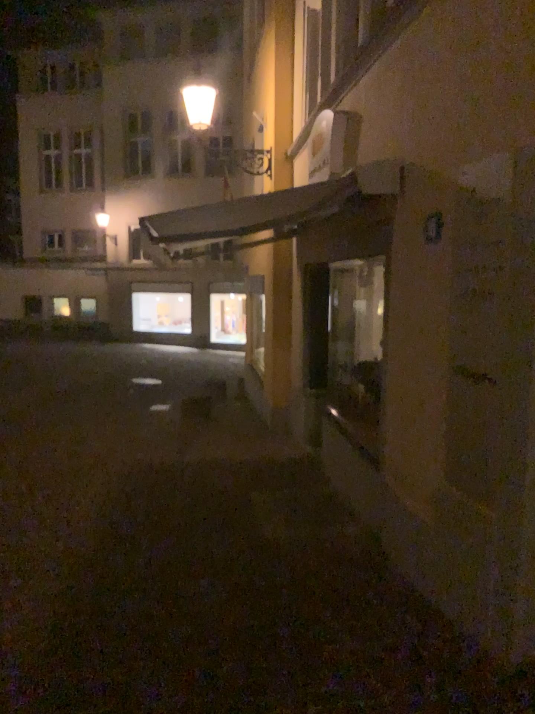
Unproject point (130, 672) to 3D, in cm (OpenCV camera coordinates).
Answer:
(-61, 145, 268)

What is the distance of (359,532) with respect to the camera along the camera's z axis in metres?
4.28

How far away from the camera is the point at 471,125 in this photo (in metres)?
2.85

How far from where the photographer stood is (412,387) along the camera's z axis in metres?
3.66

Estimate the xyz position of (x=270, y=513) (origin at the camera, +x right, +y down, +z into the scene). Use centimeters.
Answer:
(3, 127, 463)

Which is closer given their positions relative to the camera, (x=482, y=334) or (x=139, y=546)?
(x=482, y=334)

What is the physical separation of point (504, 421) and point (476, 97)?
150 centimetres

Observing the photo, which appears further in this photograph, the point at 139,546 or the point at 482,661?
the point at 139,546

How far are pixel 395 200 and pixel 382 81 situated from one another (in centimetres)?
98

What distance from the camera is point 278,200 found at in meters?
4.29

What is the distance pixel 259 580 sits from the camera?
355 centimetres

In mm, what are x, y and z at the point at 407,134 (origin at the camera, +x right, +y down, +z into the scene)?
(843, -1290, 3590)

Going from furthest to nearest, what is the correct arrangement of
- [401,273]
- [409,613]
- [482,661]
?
[401,273] → [409,613] → [482,661]

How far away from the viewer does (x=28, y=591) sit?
11.2ft

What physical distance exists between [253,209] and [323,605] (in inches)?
106

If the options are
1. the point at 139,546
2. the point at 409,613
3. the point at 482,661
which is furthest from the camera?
the point at 139,546

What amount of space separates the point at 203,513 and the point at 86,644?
71.9 inches

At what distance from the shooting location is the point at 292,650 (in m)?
2.81

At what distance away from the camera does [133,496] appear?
4930mm

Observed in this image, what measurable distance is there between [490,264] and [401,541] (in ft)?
6.13

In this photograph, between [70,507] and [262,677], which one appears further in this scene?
[70,507]

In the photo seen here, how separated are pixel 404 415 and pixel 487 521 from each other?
3.47ft

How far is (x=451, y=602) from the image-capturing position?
10.0 feet
